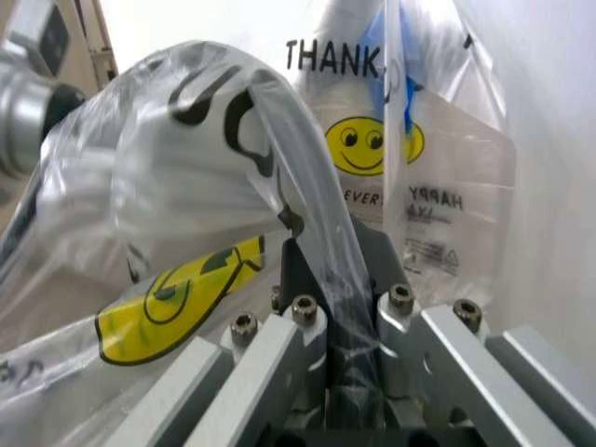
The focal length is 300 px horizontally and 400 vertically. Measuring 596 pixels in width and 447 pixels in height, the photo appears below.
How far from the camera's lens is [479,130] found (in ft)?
1.11

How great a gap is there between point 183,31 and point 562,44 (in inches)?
25.24

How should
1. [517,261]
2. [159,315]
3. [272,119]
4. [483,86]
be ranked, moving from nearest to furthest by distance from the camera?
[272,119]
[159,315]
[483,86]
[517,261]

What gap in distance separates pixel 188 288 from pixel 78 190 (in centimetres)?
7.7

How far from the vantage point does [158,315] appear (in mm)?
123

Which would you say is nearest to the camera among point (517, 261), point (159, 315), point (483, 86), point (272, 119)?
point (272, 119)

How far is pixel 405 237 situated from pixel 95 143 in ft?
1.28

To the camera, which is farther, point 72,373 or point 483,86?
point 483,86

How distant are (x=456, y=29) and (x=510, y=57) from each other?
2.78 inches

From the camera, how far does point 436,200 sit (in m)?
0.41

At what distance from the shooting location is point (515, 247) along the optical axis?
392 millimetres

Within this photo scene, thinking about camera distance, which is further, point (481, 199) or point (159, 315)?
point (481, 199)

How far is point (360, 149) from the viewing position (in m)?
0.42

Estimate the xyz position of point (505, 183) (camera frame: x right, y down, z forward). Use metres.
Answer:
(0.239, -0.037, 0.337)

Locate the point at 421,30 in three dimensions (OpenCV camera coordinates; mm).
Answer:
(151, -176, 354)

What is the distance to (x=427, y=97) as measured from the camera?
14.68 inches

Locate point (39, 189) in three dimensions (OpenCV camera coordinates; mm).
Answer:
(-134, -15, 157)

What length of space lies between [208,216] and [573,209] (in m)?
0.42

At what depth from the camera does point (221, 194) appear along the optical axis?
0.427 ft

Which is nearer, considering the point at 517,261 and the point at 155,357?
the point at 155,357

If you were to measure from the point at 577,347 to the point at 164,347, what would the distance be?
0.50 metres

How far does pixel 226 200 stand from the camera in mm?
131

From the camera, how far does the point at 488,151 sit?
0.34 meters
